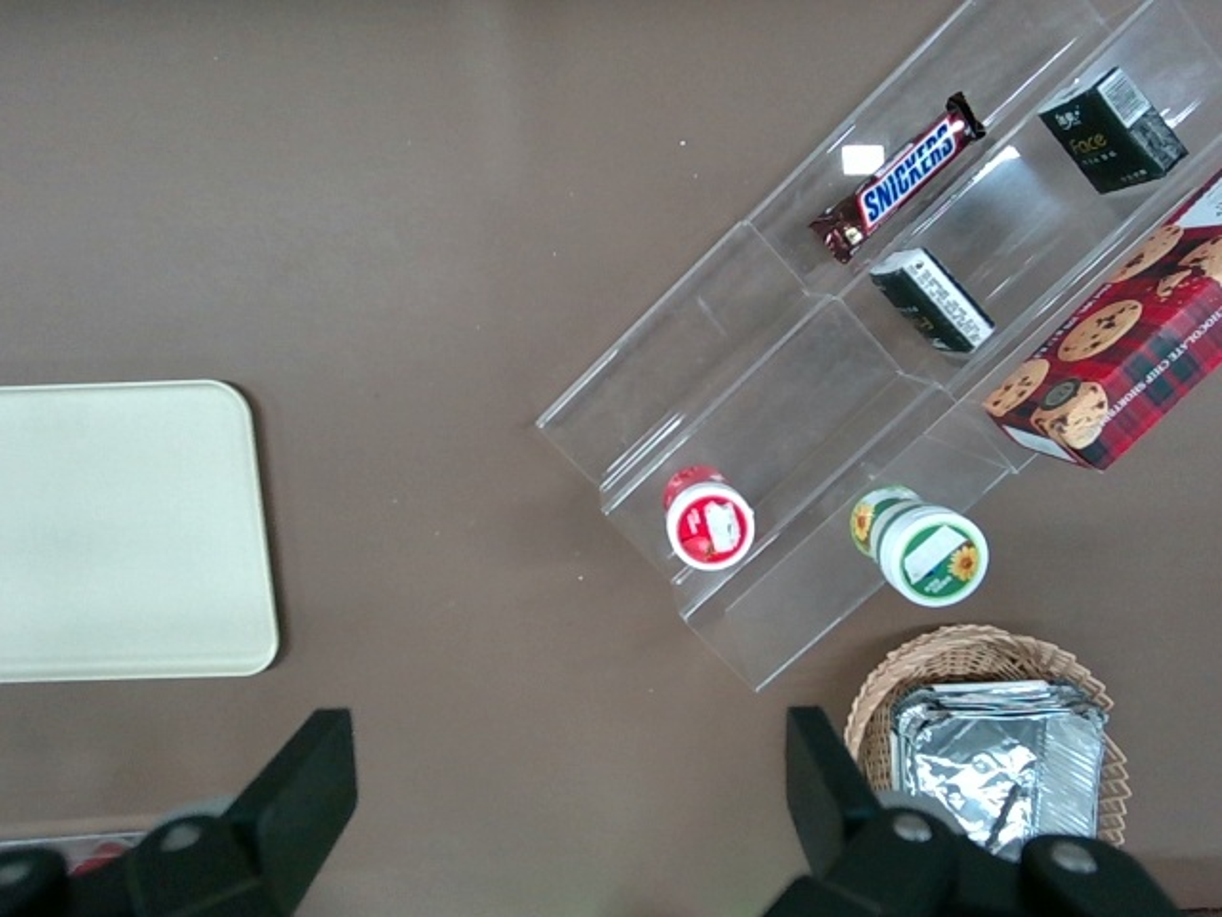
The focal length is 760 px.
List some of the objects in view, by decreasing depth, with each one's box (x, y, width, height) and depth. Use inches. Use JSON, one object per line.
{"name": "wicker basket", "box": [846, 625, 284, 221], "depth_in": 24.6}
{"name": "clear plastic organizer", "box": [538, 0, 684, 688], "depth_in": 23.7}
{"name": "chocolate bar", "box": [810, 94, 175, 170], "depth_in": 19.7}
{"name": "small black box", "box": [869, 248, 126, 105], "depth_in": 18.0}
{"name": "red white lidded jar", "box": [663, 466, 91, 105], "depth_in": 16.6}
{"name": "white green lidded jar", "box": [852, 485, 137, 123], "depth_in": 15.0}

